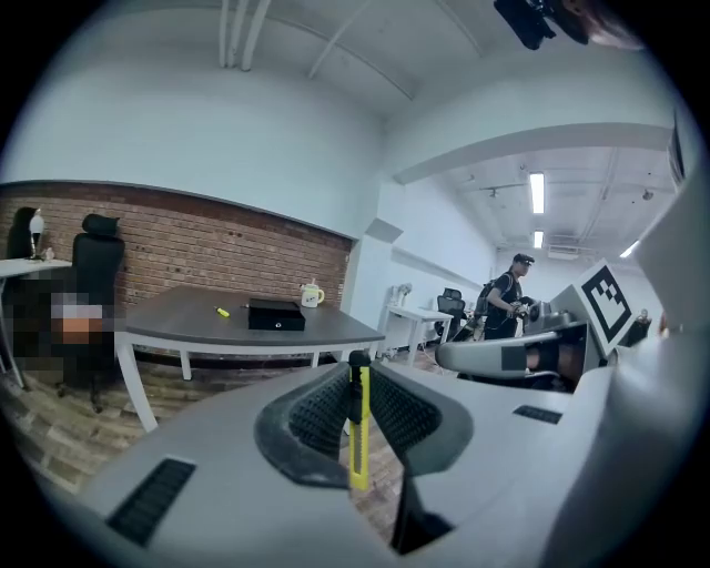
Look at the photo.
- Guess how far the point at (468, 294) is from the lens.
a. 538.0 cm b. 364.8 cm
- b
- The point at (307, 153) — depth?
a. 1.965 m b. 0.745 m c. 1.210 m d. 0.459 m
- c
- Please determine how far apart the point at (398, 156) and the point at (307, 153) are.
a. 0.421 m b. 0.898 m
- b
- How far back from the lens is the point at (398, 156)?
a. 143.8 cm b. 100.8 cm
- a
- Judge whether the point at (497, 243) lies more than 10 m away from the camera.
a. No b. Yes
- a
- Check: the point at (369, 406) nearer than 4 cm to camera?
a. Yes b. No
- b
